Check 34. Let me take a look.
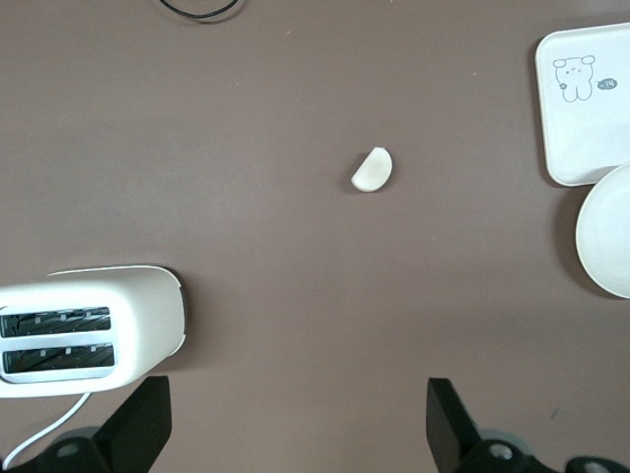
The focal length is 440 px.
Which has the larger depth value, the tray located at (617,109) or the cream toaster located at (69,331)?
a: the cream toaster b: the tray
b
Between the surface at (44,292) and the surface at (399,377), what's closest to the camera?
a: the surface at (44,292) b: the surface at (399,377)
a
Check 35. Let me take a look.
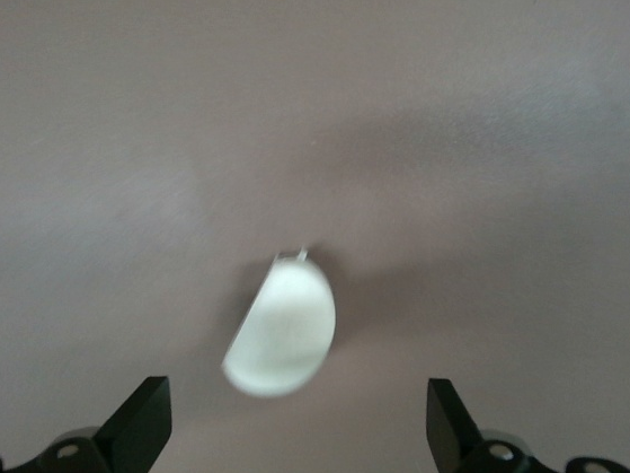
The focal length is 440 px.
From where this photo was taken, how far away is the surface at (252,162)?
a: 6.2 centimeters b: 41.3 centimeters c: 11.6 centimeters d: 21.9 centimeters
d
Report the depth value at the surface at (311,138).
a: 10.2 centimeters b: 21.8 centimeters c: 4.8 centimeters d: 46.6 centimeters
b
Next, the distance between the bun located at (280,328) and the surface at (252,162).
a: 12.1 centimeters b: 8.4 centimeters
b
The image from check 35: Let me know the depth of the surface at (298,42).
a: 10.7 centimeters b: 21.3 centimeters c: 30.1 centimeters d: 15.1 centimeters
b
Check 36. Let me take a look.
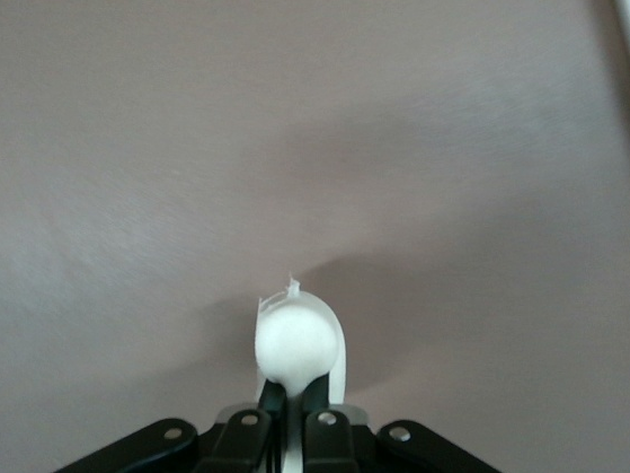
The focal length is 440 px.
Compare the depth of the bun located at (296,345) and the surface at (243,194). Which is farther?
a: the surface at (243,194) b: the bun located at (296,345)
a
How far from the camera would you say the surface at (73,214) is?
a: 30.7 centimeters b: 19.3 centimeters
b
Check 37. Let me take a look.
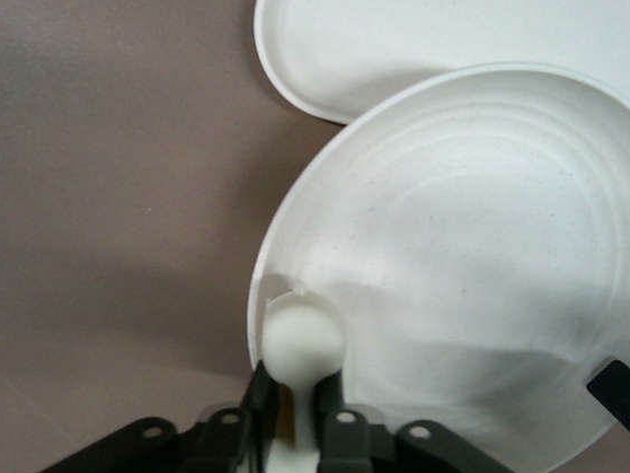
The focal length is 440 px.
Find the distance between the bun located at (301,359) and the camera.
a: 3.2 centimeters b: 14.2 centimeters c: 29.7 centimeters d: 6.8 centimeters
b
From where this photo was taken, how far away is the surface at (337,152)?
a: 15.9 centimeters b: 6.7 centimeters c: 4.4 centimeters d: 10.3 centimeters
a
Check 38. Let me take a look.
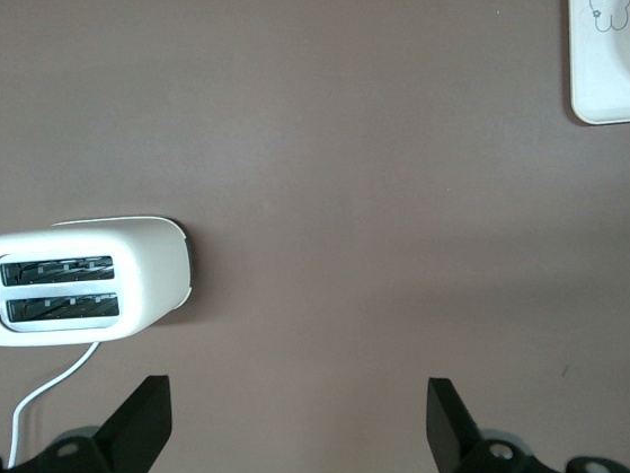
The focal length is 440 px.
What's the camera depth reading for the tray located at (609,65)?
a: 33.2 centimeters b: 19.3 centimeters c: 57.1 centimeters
c
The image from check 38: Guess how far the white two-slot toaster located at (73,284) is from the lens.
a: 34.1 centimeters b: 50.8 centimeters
b
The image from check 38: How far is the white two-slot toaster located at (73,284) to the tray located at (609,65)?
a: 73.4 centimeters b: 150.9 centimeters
a
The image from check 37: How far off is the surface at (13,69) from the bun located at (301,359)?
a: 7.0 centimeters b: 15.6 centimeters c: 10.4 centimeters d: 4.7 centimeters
b
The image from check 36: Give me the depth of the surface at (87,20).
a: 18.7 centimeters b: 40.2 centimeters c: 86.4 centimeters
a
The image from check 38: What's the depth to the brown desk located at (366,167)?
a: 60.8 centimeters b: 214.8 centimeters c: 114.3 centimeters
a
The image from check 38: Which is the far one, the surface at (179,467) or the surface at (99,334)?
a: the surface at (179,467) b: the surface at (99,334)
a
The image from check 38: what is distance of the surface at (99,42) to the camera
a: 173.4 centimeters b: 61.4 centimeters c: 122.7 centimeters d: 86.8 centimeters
b
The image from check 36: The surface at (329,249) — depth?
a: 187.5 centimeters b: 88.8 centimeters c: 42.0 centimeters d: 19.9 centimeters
d
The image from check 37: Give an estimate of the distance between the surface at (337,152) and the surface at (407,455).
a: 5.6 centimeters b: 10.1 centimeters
b
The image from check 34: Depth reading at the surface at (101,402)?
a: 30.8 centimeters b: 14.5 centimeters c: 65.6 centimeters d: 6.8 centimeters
c
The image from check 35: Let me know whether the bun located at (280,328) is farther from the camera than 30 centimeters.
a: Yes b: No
b
